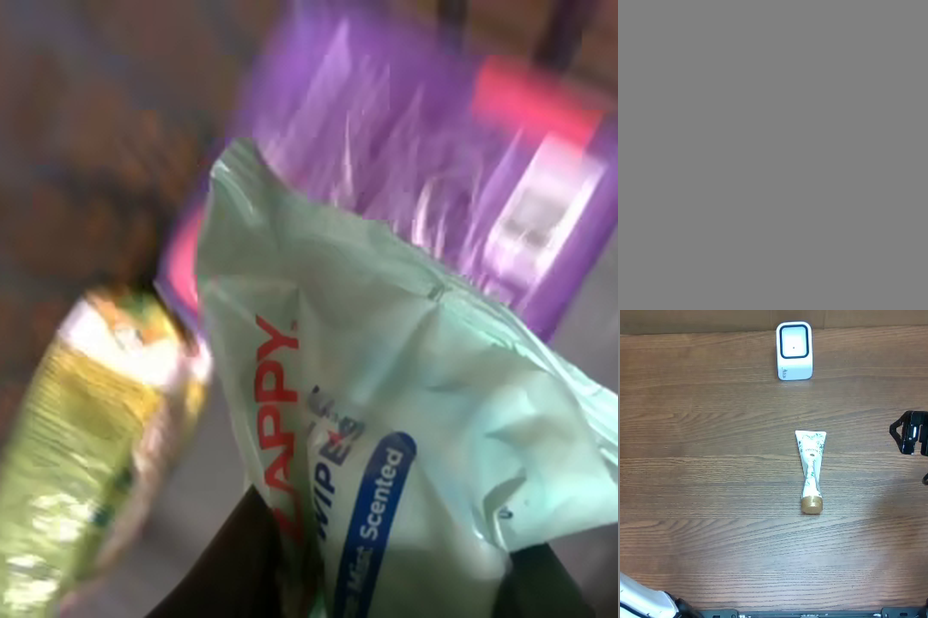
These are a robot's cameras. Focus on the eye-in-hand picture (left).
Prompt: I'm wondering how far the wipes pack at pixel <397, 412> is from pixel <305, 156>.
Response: ~11.3 centimeters

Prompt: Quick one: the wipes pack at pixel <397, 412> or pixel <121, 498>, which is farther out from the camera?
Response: pixel <121, 498>

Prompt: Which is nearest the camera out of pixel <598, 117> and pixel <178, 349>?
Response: pixel <598, 117>

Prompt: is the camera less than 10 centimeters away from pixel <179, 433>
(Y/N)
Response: N

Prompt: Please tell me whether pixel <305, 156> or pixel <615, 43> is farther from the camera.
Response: pixel <305, 156>

